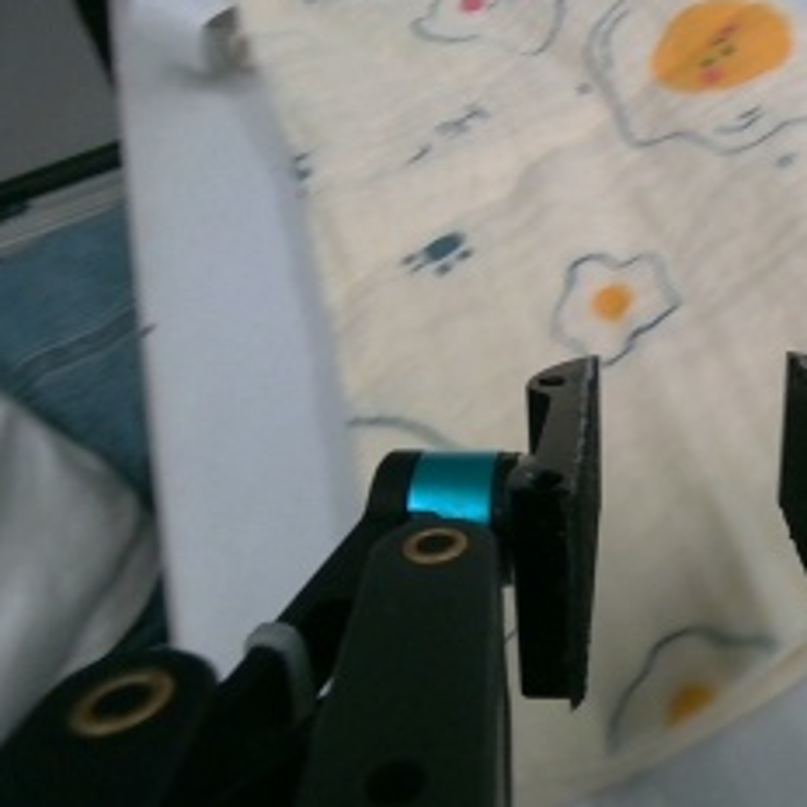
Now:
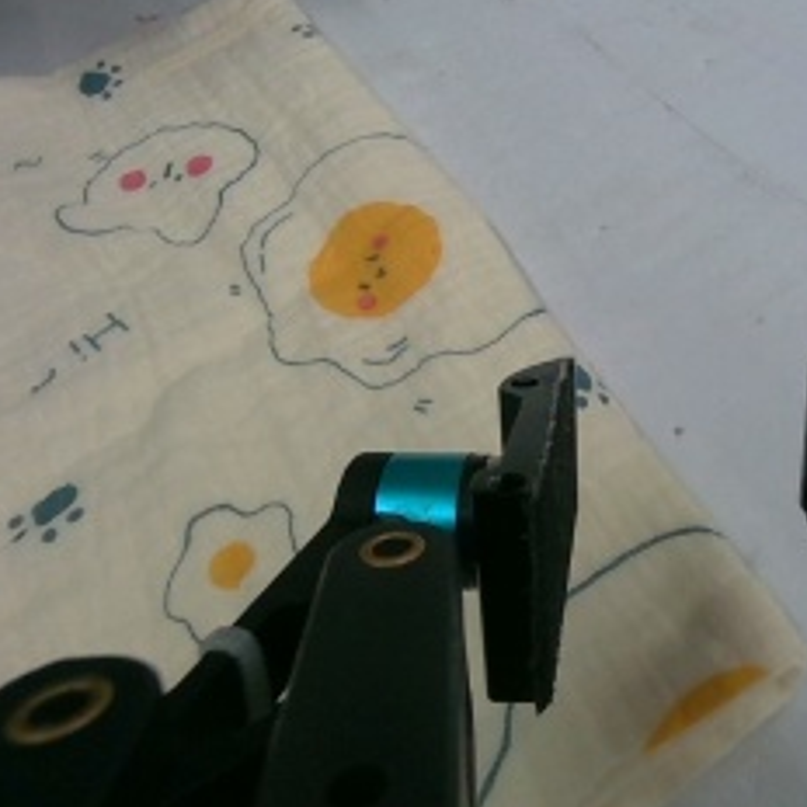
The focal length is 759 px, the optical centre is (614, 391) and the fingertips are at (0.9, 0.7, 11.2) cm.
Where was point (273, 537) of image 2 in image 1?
[645, 283]
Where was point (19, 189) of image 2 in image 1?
[375, 7]
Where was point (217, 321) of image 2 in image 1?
[569, 114]
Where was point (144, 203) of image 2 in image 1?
[485, 22]
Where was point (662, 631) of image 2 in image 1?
out of view
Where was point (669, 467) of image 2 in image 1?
out of view
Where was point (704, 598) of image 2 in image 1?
out of view
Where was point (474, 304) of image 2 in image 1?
out of view
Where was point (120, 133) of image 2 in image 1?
out of view
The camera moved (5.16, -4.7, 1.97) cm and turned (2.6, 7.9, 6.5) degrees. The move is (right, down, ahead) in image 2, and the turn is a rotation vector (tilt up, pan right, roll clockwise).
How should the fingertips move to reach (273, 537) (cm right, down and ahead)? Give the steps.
In image 1: (645, 283)
Lens distortion: small
With the camera's turn undone = (645, 283) rotated by (-2.6, -7.9, -6.5) degrees = (530, 321)
Parallax in x = 530 − 273 = 257 px
Pixels from centre = 530 − 614 = -84 px
Depth = (focal length × move right − pixels from centre × move ahead) ÷ parallax = (759 × 5.16 − (-84) × 1.97) ÷ 257 = (3916.44 − (-165.48)) ÷ 257 = 4081.92 ÷ 257 = 15.9 cm
Right of the camera = (x − centre x) × depth ÷ focal length = (273 − 614) × 15.9 ÷ 759 = -7.1 cm
Down from the camera = (y − centre y) × depth ÷ focal length = (537 − 391) × 15.9 ÷ 759 = 3.1 cm
Offset = (right, down, depth) − fingertips = (-7.1, 3.1, 15.9) − (0.9, 0.7, 11.2) = (-8.0, 2.4, 4.7) cm
If I closed now, would that point be between the fingertips? no
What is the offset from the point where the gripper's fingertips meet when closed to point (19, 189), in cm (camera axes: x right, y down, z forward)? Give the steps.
In image 1: (375, 7)
Lens distortion: small
With the camera's turn undone = (375, 7) rotated by (-2.6, -7.9, -6.5) degrees = (218, 65)
Parallax in x = 218 − 19 = 199 px
Pixels from centre = 218 − 614 = -396 px
Depth = (focal length × move right − pixels from centre × move ahead) ÷ parallax = (759 × 5.16 − (-396) × 1.97) ÷ 199 = (3916.44 − (-780.12)) ÷ 199 = 4696.56 ÷ 199 = 23.6 cm
Right of the camera ≈ -18.7 cm
Down from the camera ≈ -6.4 cm
Offset = (right, down, depth) − fingertips = (-18.7, -6.4, 23.6) − (0.9, 0.7, 11.2) = (-19.6, -7.1, 12.4) cm
If I closed now, would that point be between the fingertips? no
